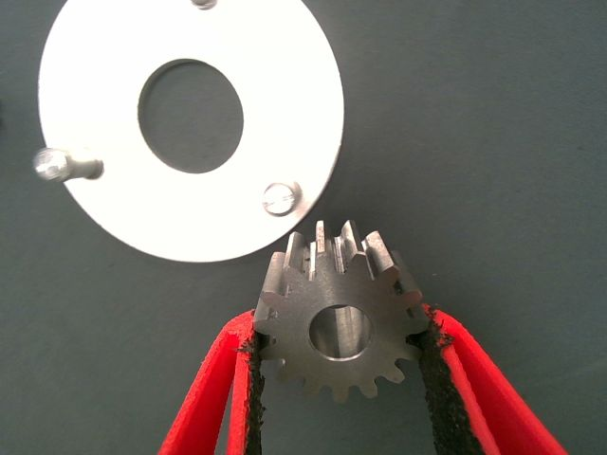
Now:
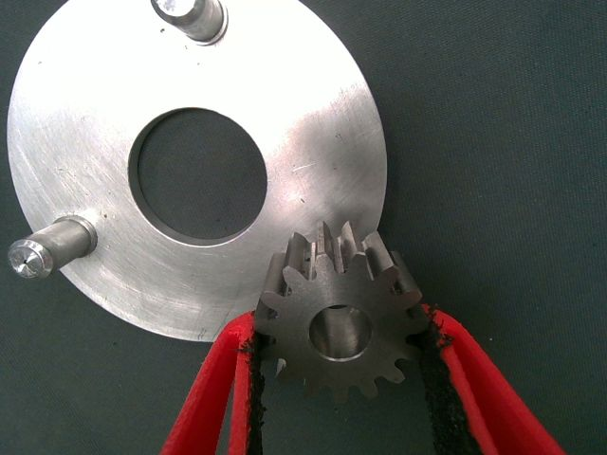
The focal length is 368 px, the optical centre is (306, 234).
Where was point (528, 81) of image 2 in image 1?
[460, 54]
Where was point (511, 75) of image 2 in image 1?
[446, 48]
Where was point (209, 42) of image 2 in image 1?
[206, 6]
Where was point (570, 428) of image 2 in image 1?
[507, 368]
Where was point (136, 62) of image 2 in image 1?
[149, 20]
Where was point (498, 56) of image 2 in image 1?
[435, 33]
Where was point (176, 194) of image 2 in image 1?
[174, 133]
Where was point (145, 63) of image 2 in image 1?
[157, 22]
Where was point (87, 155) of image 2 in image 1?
[104, 94]
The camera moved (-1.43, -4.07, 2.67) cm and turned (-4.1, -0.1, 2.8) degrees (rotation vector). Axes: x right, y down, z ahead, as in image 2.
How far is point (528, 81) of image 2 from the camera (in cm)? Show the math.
Match in image 1: (460, 54)
Lens distortion: small
Without the rotation = (460, 54) rotated by (4.1, 0.1, -2.8) degrees = (457, 12)
Parallax in x = 457 − 528 = -71 px
Pixels from centre = 457 − 306 = 151 px
Depth = (focal length × move right − pixels from centre × move ahead) ÷ parallax = (368 × (-1.43) − 151 × 2.67) ÷ (-71) = (-526.24 − 403.17) ÷ (-71) = -929.41 ÷ (-71) = 13.1 cm
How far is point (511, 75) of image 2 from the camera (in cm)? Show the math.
Match in image 1: (446, 48)
Lens distortion: small
Without the rotation = (446, 48) rotated by (4.1, 0.1, -2.8) degrees = (442, 6)
Parallax in x = 442 − 511 = -69 px
Pixels from centre = 442 − 306 = 136 px
Depth = (focal length × move right − pixels from centre × move ahead) ÷ parallax = (368 × (-1.43) − 136 × 2.67) ÷ (-69) = (-526.24 − 363.12) ÷ (-69) = -889.36 ÷ (-69) = 12.9 cm
